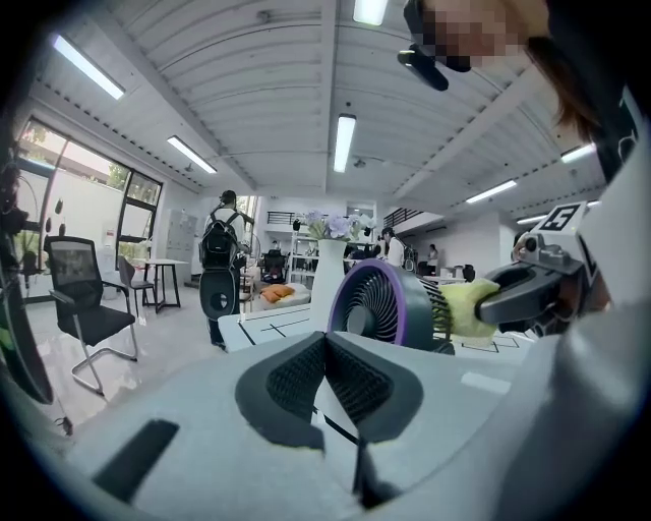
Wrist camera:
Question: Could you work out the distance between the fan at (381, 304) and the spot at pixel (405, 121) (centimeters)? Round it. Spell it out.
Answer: Two hundred fifty-five centimetres

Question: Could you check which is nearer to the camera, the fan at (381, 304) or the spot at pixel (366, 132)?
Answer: The fan at (381, 304)

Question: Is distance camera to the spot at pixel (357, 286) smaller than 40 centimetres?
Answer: Yes

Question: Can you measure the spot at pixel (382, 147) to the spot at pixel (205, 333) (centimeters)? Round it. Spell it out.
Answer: Three hundred seventy-six centimetres

